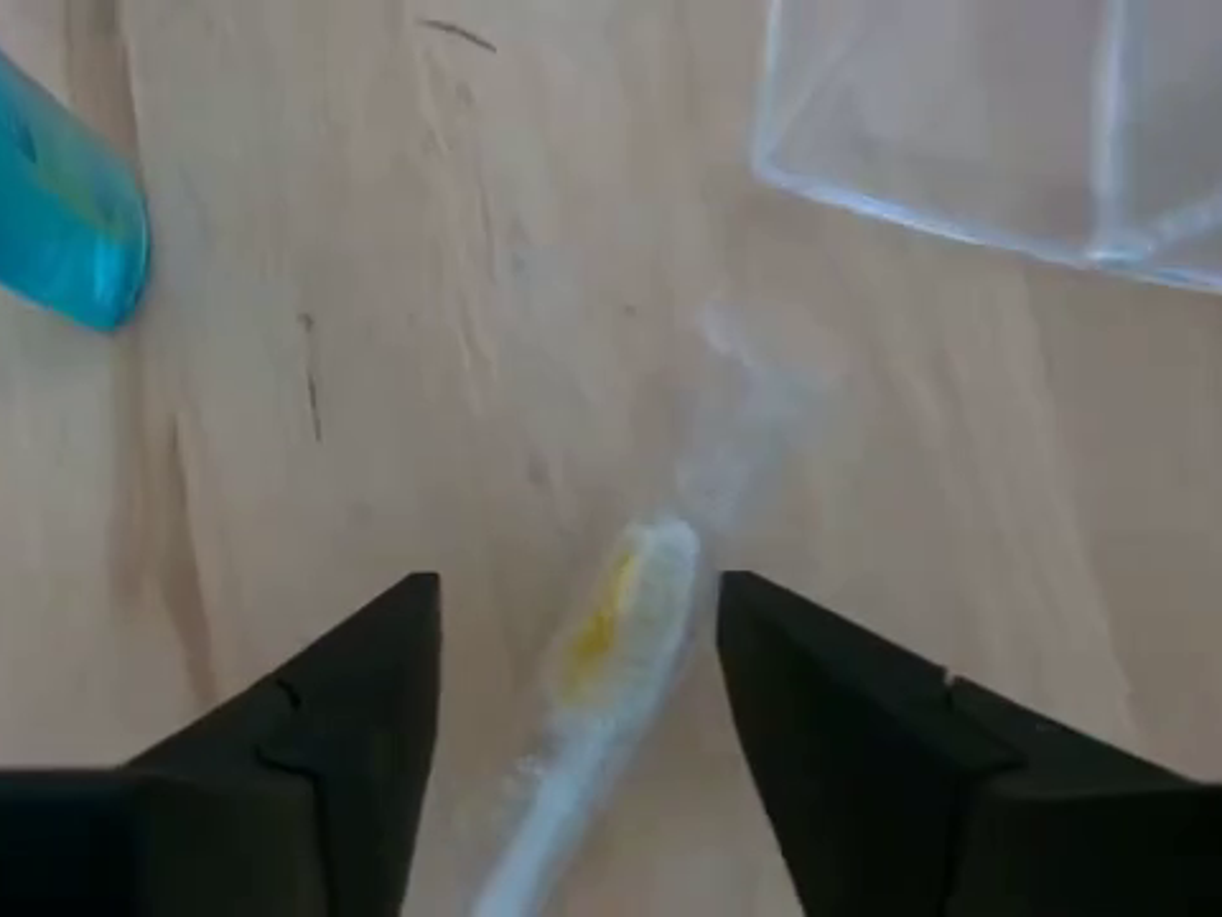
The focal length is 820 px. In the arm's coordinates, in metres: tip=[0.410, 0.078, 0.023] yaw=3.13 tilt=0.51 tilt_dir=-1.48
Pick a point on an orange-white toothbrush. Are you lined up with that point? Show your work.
Orange-white toothbrush: pixel (604, 635)
Going straight down, the gripper lands at: (576, 597)
Gap right in the picture ≈ 0.004 m
Gap up in the picture ≈ -0.005 m
Picture right, in the arm's axes = (cos(yaw), sin(yaw)) = (cos(3.13), sin(3.13)) = (-1.000, 0.012)
Picture up, in the arm's axes = (-sin(yaw), cos(yaw)) = (-0.012, -1.000)
Move = gap right · picture right + gap up · picture up = 0.004 · (-1.000, 0.012) + (-0.005) · (-0.012, -1.000) = (-0.004, 0.005) m
Target = tip + move = (0.410, 0.078) + (-0.004, 0.005) = (0.406, 0.083) m
Distance to move = √((-0.004)² + 0.005²) = 0.006 m
Lined up (within 0.02 m)? 0.006 < 0.02, so yes
